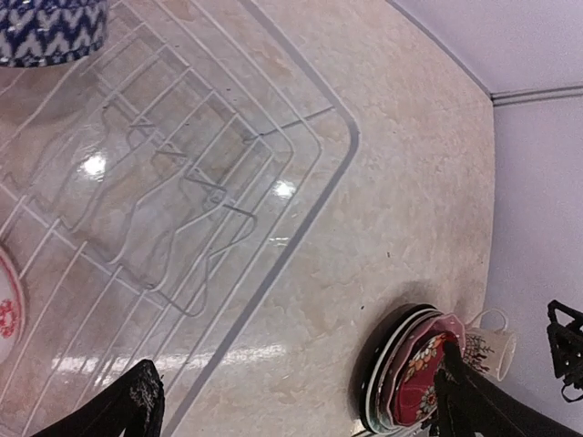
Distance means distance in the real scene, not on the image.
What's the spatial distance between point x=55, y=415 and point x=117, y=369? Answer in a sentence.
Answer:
The Euclidean distance from point x=55, y=415 to point x=117, y=369 measures 8.3 cm.
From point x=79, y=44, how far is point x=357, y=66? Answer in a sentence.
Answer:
The distance from point x=79, y=44 to point x=357, y=66 is 34.4 cm.
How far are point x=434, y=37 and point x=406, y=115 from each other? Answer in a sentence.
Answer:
Point x=434, y=37 and point x=406, y=115 are 23.9 cm apart.
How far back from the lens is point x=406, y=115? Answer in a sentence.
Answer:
The distance from the camera to point x=406, y=115 is 45.5 cm.
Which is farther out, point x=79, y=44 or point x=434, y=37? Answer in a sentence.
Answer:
Of point x=79, y=44 and point x=434, y=37, the one with the larger depth is point x=434, y=37.
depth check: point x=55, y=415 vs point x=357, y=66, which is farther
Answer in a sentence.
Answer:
In terms of distance to the camera, between point x=55, y=415 and point x=357, y=66 the larger belongs to point x=357, y=66.
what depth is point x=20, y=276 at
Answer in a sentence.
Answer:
Point x=20, y=276 is at a depth of 18.7 cm.
